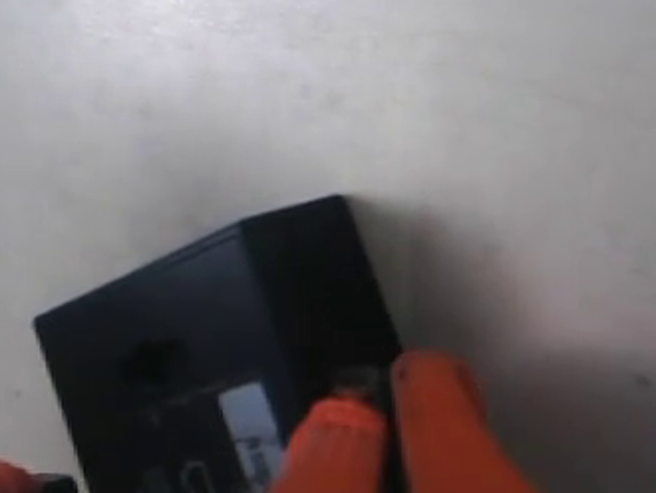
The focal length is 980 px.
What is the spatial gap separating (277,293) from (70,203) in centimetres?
8.0

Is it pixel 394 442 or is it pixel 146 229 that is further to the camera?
pixel 146 229

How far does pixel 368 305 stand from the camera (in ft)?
0.449

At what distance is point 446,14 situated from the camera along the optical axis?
12.6 cm

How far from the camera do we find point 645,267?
0.381 ft

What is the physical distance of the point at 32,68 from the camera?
0.183 meters

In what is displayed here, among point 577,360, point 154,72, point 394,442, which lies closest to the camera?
point 394,442

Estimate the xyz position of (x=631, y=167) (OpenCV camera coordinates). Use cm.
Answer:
(3.6, -0.9, 11.4)

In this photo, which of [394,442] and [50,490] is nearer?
[394,442]

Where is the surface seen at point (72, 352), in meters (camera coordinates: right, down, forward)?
(-0.035, 0.015, 0.141)

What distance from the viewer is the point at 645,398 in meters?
0.120

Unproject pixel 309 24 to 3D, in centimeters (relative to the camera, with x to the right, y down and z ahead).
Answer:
(-0.3, -3.2, 14.0)

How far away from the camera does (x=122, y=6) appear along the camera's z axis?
164mm

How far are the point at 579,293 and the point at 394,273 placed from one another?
0.028m

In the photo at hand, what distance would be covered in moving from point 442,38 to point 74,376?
0.227ft

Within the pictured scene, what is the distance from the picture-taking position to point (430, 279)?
0.448 feet

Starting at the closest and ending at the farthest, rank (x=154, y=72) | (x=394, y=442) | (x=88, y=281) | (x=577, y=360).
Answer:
(x=394, y=442)
(x=577, y=360)
(x=154, y=72)
(x=88, y=281)

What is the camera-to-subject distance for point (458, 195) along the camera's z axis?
0.130m

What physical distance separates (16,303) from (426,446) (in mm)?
128

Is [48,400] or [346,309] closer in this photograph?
[346,309]

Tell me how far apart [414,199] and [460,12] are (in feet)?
0.087

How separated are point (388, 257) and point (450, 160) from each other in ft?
0.060

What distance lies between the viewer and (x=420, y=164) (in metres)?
0.133
